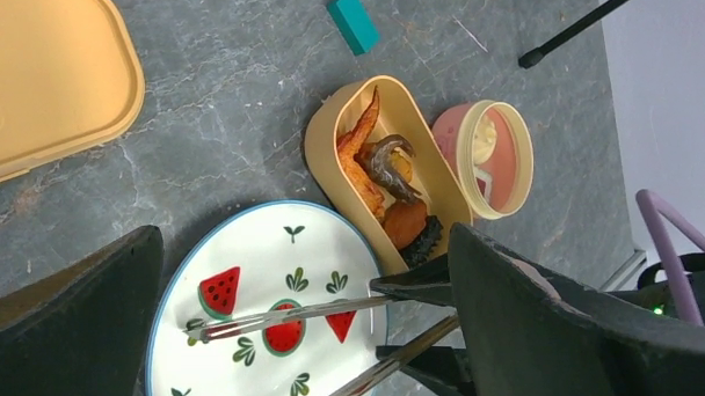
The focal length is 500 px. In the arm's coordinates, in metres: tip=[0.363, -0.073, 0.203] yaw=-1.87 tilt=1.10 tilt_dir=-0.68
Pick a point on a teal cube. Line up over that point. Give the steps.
Teal cube: pixel (347, 11)
Going straight down, the gripper lands at: (119, 227)
Offset right in the image ≈ 0.178 m
Offset up in the image ≈ 0.176 m
Image right, in the arm's axes = (cos(yaw), sin(yaw)) = (cos(-1.87), sin(-1.87)) = (-0.295, -0.956)
Image up, in the arm's axes = (-sin(yaw), cos(yaw)) = (0.956, -0.295)
Move = offset right * image right + offset up * image up = 0.178 * (-0.295, -0.956) + 0.176 * (0.956, -0.295) = (0.116, -0.222) m
Target = tip + move = (0.363, -0.073) + (0.116, -0.222) = (0.479, -0.295) m
Length of the move = sqrt(0.116^2 + (-0.222)^2) = 0.250 m
Lined up before the move (within 0.02 m)? 0.250 >= 0.02, so no
